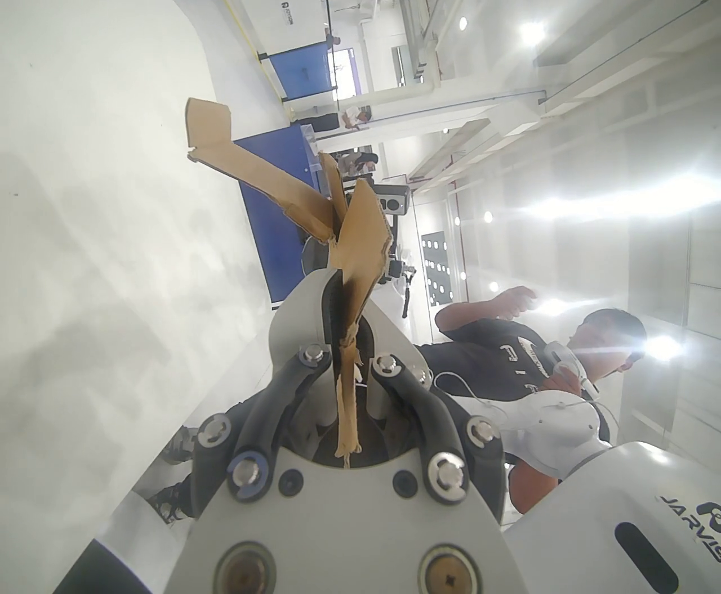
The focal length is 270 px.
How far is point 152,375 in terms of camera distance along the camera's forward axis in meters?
0.25

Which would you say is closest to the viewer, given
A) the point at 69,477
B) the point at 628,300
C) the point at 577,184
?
the point at 69,477

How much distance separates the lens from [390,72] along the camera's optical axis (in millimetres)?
5589

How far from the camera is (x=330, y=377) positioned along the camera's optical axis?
0.10 metres

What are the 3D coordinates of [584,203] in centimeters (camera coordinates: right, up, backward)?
(395.7, 158.6, -431.3)

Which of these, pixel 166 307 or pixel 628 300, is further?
pixel 628 300

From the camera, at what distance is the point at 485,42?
4.46 m

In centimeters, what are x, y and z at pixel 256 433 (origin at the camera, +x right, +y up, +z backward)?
(-2.4, -3.4, -6.7)

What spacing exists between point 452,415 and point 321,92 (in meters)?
5.55

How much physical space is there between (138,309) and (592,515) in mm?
529

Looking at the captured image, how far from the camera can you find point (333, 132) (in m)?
5.10

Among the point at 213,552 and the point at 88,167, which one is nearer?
the point at 213,552

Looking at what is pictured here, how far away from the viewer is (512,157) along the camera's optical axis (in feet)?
18.10

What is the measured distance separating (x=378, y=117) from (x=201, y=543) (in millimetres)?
6289

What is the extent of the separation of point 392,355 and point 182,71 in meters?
0.57

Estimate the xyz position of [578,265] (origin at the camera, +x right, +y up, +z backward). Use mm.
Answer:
(4033, 559, -4582)

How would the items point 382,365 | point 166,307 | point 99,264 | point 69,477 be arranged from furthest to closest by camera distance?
point 166,307
point 99,264
point 69,477
point 382,365

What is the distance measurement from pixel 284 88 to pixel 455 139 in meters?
4.01

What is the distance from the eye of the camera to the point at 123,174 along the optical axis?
257mm

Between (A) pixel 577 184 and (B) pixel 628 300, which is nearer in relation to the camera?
(B) pixel 628 300

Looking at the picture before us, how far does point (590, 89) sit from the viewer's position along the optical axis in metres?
3.68

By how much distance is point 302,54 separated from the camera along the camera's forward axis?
3.61 metres

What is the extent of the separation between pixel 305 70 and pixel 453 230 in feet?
16.69
